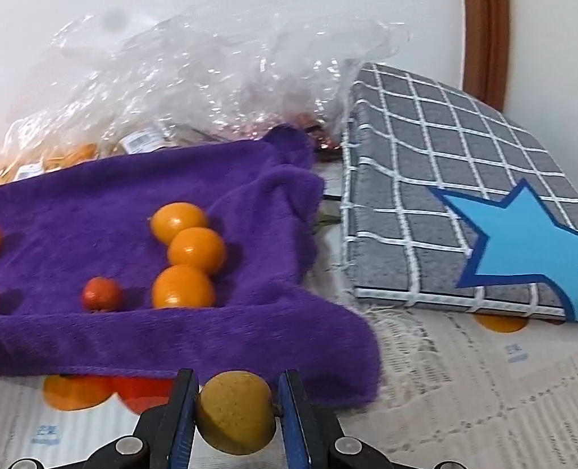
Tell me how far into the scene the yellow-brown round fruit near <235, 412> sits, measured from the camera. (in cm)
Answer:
I'd say 9.1 cm.
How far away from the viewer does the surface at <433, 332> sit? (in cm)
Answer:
About 16.9 cm from the camera.
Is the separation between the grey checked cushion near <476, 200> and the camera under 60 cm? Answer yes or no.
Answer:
Yes
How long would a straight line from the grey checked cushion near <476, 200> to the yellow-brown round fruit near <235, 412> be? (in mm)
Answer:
Roughly 239 mm.
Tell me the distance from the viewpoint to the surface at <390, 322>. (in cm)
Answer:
About 17.5 cm from the camera.
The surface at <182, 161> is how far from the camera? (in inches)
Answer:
The depth is 11.9 in.
